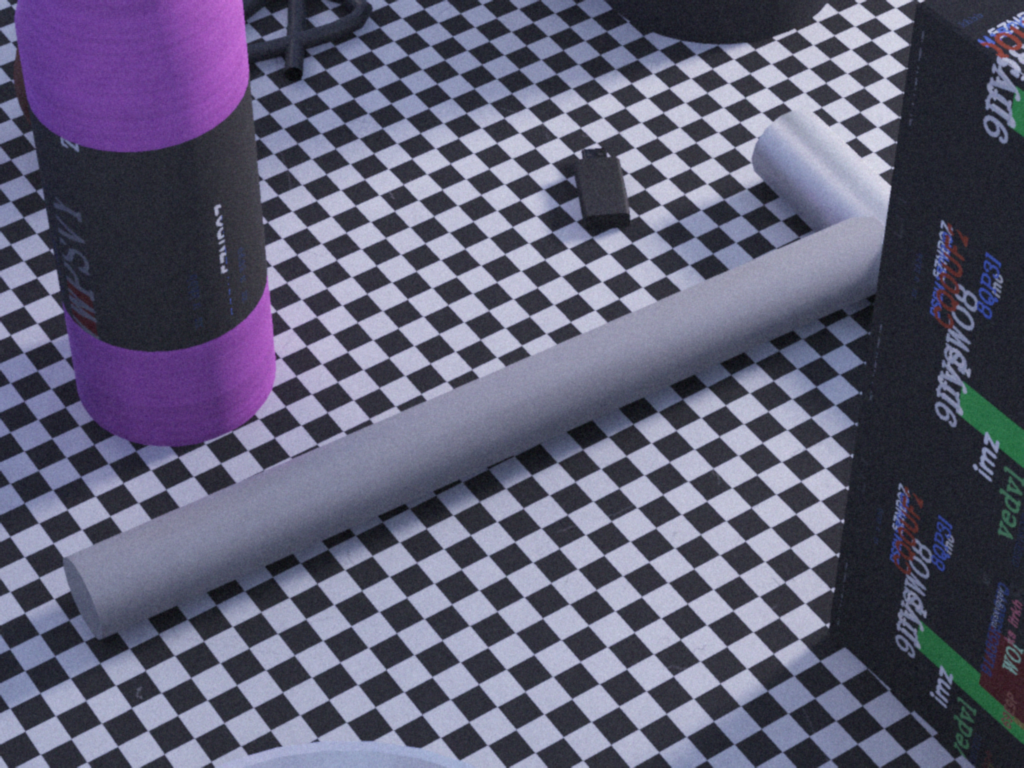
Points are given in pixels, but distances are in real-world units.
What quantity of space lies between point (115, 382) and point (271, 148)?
13.6cm

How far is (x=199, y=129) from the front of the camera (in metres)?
0.697

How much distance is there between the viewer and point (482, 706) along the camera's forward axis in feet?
2.335

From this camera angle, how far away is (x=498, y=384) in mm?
759

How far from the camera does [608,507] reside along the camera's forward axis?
2.496 feet

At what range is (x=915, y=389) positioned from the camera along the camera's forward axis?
2.095 ft

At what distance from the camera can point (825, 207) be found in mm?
819

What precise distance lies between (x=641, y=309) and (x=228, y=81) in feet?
0.504

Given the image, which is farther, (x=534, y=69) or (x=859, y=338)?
(x=534, y=69)

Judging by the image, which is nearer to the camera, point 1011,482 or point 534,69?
point 1011,482

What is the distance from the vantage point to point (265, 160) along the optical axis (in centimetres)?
86.4

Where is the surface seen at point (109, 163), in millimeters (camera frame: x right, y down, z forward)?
(-106, -58, 697)

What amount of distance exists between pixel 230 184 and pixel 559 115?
18.9cm

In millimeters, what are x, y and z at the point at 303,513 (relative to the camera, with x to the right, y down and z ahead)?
(-58, 36, 732)

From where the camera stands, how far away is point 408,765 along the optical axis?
2.210 feet

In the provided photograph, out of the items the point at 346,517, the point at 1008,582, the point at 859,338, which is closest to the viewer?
the point at 1008,582

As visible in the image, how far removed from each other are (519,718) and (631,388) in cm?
11.4
